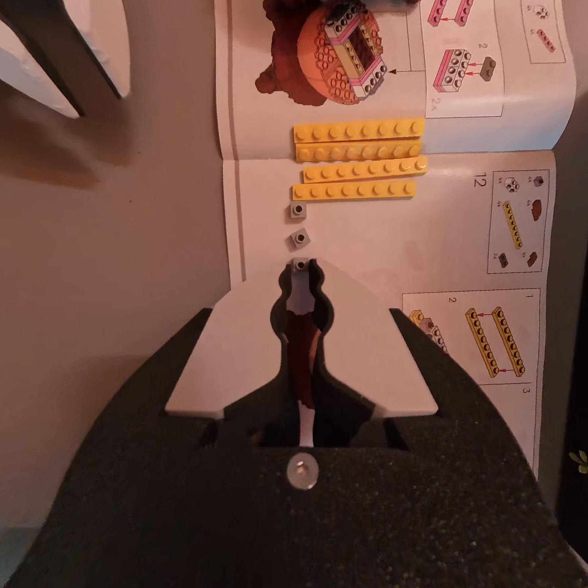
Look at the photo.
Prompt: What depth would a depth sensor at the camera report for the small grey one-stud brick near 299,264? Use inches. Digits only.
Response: 5.8

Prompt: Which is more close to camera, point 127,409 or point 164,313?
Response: point 127,409

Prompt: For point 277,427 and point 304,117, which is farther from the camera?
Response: point 277,427

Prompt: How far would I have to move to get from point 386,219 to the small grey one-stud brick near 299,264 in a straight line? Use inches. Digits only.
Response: 2.1

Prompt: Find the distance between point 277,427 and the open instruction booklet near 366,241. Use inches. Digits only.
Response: 4.6

